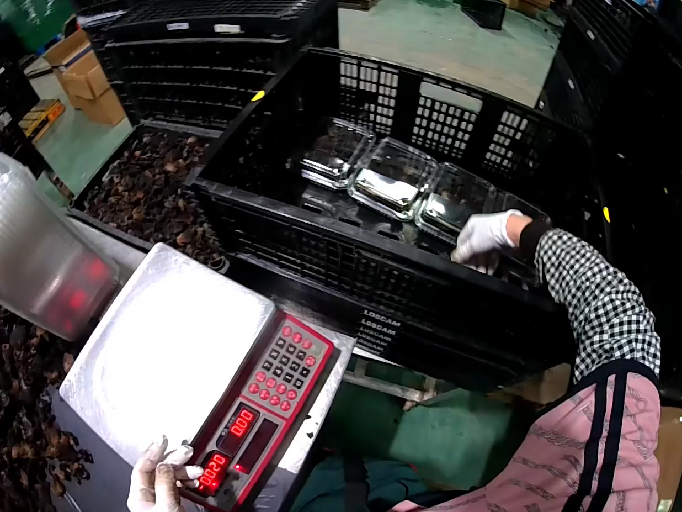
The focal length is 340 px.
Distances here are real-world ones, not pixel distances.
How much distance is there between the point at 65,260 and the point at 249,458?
1.334 ft

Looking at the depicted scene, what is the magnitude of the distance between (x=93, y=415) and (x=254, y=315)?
27.1 centimetres

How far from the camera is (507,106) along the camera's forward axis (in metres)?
0.513

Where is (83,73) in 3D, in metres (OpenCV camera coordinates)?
(-1.582, -1.181, 1.447)

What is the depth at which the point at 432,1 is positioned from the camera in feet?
9.585

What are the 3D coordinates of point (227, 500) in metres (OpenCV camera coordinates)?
(-0.133, 0.326, 0.342)

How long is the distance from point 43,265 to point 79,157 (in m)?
1.942

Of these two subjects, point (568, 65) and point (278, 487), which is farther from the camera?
point (568, 65)

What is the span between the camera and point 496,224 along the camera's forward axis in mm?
435

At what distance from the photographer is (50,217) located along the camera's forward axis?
34.0cm

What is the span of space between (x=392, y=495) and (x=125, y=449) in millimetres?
363

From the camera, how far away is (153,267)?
0.438 meters

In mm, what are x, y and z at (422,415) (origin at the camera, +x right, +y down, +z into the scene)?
(325, 594, 1153)

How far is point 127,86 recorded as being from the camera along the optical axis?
725 millimetres

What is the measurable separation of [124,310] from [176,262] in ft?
0.350

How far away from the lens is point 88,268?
458mm

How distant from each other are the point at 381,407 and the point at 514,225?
38.00 inches

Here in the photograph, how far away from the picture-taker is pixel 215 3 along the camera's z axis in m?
0.588

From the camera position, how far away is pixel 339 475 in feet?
1.426
